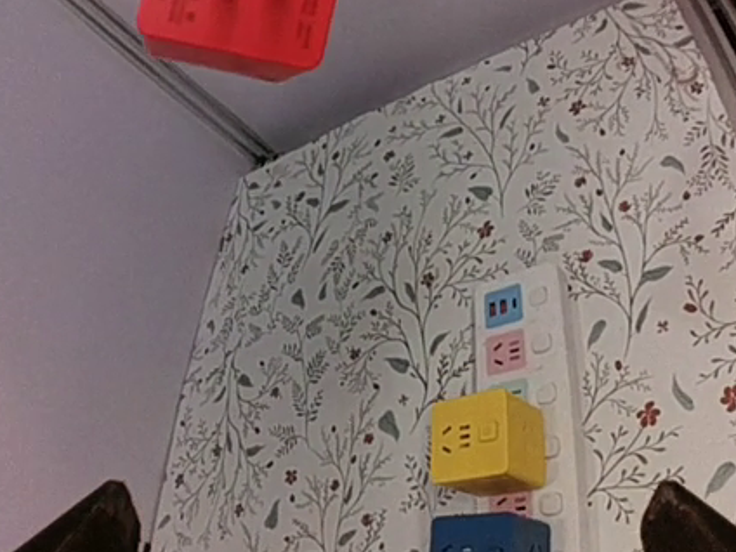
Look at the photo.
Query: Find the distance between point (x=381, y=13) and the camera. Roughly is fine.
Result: From the lens, point (x=381, y=13) is about 74 centimeters away.
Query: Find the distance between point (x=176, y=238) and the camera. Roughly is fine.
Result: From the lens, point (x=176, y=238) is about 82 centimeters away.
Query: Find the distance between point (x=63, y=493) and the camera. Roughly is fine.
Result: From the lens, point (x=63, y=493) is about 59 centimeters away.
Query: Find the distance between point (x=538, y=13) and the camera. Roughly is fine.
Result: From the lens, point (x=538, y=13) is about 70 centimeters away.
